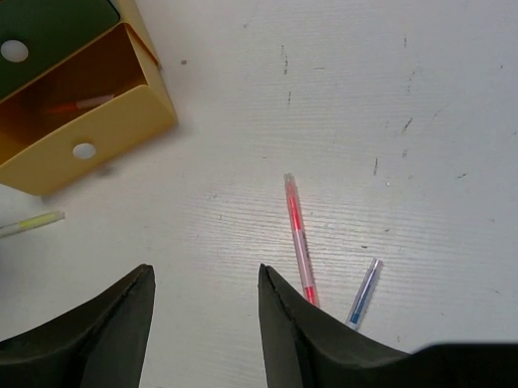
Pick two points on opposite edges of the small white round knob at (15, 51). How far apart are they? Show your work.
Real span ~ 2.2 cm
Endpoints: (1, 51), (28, 51)
Span in the image = 28 - 1 = 27 px
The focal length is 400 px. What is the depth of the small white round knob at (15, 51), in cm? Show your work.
Depth = focal length * real span / span in the image = 400 * 2.2 / 27 = 32.6 cm
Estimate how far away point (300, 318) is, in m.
0.093
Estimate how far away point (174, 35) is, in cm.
43.0
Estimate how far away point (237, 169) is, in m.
0.368
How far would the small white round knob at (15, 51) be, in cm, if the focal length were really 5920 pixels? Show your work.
Depth = focal length * real span / span in the image = 5920 * 2.2 / 27 = 482.4 cm
